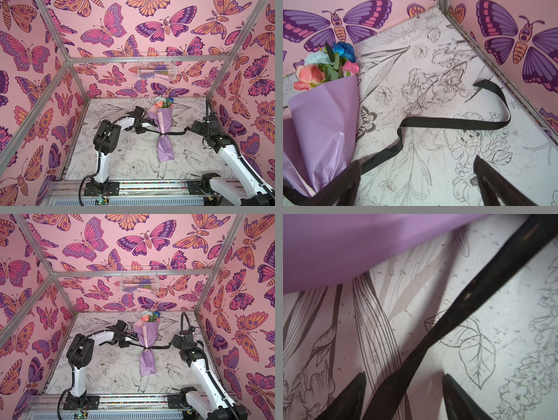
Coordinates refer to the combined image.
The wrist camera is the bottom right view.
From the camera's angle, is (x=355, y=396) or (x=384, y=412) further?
(x=384, y=412)

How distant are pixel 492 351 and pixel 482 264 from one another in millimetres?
62

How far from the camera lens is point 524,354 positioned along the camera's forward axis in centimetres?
9.8

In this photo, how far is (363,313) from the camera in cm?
9.9

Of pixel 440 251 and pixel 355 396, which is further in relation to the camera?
pixel 440 251

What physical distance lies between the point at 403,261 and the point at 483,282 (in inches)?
2.49

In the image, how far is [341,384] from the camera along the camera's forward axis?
0.346 feet

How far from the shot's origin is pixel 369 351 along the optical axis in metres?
0.102

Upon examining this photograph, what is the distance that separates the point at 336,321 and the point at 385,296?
5.4 centimetres

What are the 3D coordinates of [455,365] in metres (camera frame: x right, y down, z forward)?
(0.027, 0.037, 0.100)

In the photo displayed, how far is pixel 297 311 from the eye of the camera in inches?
3.95

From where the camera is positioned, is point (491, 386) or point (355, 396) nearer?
point (355, 396)

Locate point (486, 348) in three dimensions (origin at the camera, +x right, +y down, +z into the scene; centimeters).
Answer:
(4.9, 2.2, 9.8)

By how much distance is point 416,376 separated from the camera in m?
0.102

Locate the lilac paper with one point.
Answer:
[334,249]

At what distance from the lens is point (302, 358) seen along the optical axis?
0.104 metres

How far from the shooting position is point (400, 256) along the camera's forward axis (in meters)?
0.094

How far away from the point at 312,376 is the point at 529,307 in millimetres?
199
